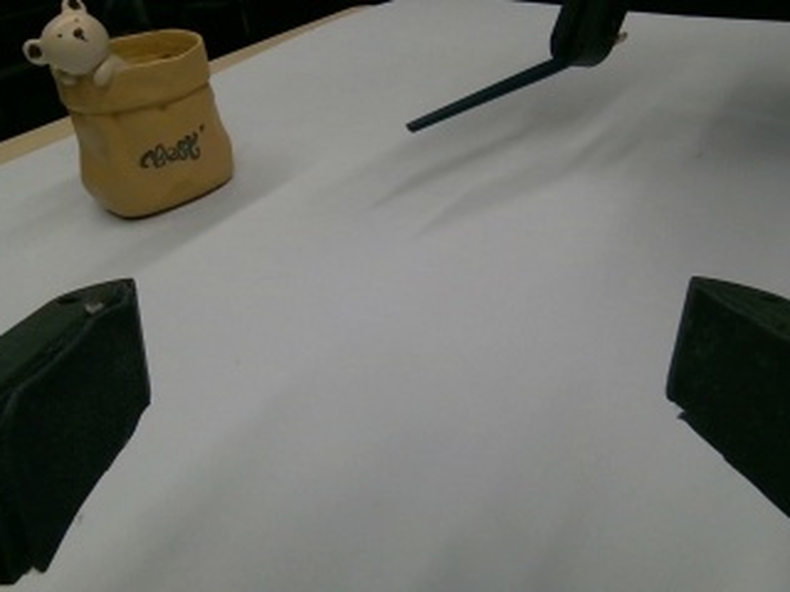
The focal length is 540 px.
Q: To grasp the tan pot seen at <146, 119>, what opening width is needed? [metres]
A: 0.070 metres.
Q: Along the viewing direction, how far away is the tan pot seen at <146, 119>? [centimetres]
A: 26.5 centimetres.
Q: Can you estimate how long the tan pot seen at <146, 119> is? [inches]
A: 4.0 inches.
